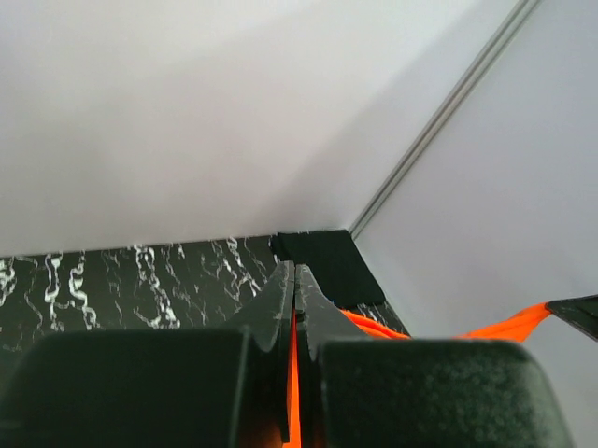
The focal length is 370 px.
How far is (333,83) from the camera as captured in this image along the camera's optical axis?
69.6cm

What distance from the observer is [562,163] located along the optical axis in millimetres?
725

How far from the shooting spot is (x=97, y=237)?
0.724 meters

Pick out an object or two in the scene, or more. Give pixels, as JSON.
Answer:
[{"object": "orange cloth", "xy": [296, 374]}]

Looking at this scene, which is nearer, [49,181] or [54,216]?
[49,181]

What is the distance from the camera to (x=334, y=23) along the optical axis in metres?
0.603

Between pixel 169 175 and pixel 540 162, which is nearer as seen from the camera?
pixel 169 175

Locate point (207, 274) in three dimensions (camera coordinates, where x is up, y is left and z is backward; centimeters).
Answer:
(-10.7, 20.8, -82.1)

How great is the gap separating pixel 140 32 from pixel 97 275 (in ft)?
1.507

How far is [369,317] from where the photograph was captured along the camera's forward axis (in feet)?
3.085

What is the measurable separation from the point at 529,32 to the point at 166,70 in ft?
2.412

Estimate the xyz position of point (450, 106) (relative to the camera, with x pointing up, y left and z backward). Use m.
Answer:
(0.295, -0.367, -0.884)

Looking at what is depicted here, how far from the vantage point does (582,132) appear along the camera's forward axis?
2.287ft

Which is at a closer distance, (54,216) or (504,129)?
(54,216)

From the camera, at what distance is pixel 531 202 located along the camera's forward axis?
775 mm

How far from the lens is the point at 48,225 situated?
2.127ft

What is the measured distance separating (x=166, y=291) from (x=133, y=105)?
1.235 ft

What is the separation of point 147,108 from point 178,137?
7.8 centimetres
